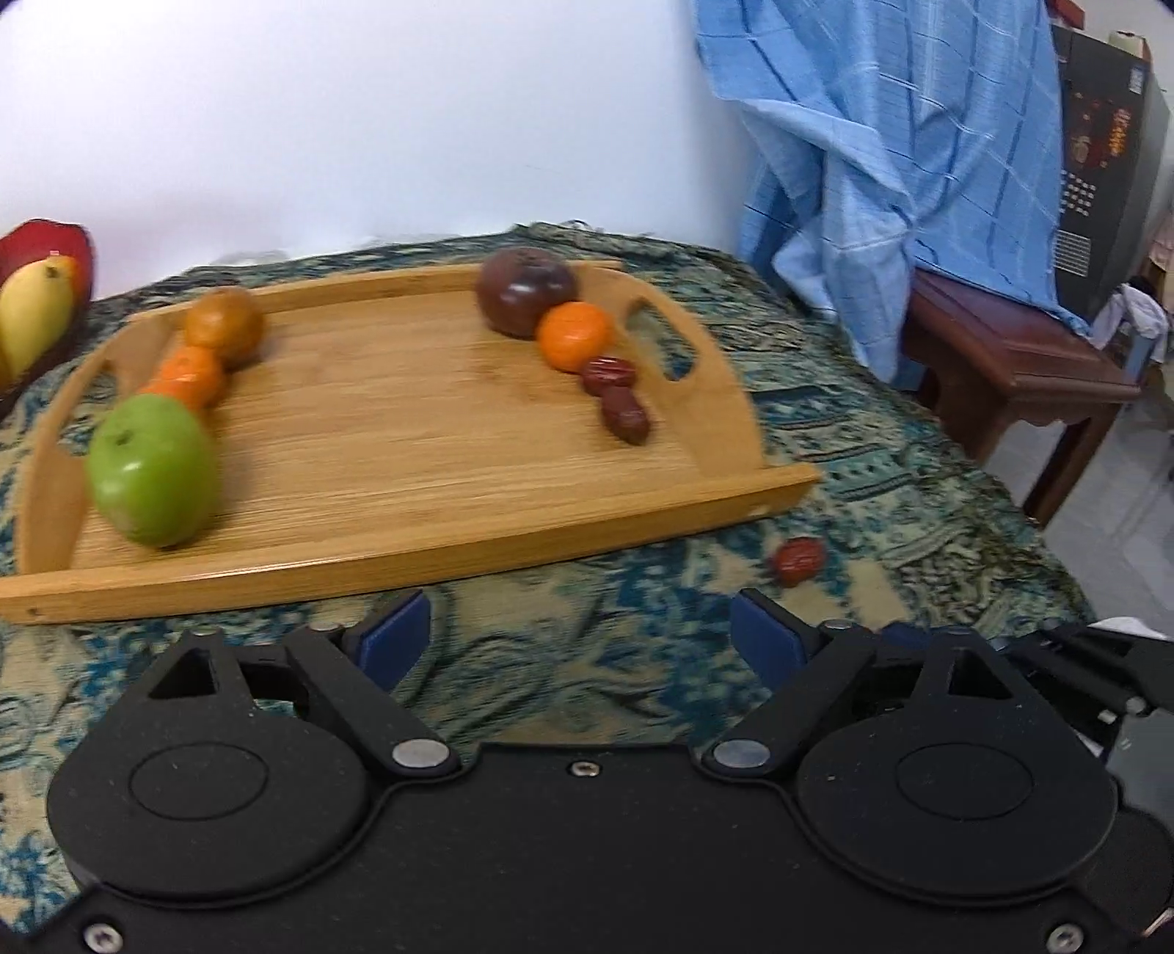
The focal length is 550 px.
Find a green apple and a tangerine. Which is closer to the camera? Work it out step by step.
Green apple: at (152, 475), depth ≈ 15.0 cm
Tangerine: at (577, 329), depth ≈ 28.5 cm
Depths: 15.0 < 28.5
Closer: green apple
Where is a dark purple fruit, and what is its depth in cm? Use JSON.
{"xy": [523, 282], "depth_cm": 30.2}
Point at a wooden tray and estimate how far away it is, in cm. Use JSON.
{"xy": [393, 442], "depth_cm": 24.2}
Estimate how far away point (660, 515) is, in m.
0.21
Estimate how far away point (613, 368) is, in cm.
27.4
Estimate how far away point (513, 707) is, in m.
0.17
